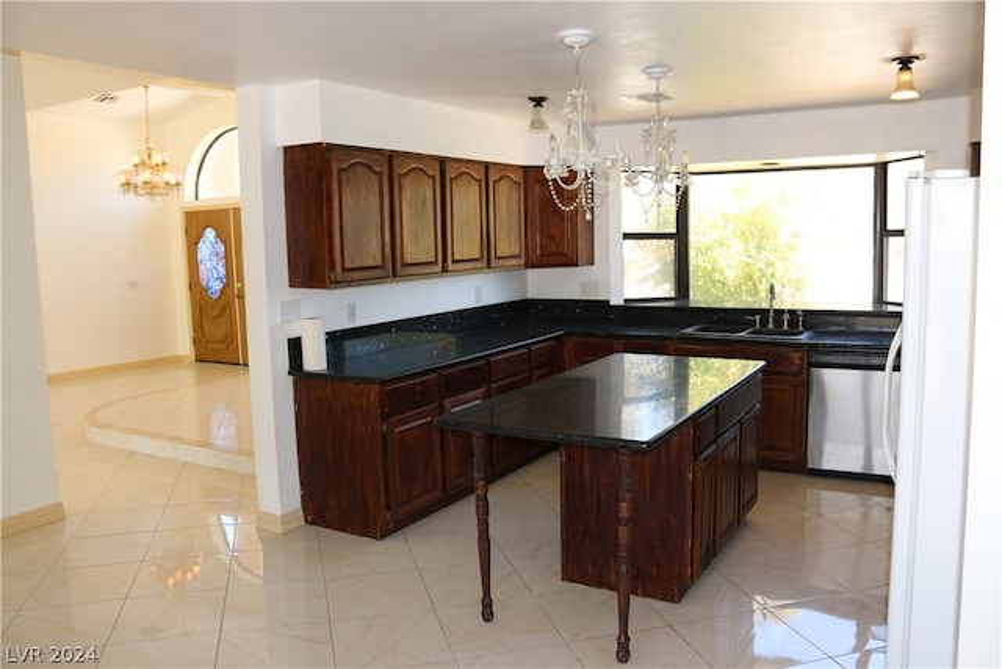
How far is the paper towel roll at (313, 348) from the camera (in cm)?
415.2
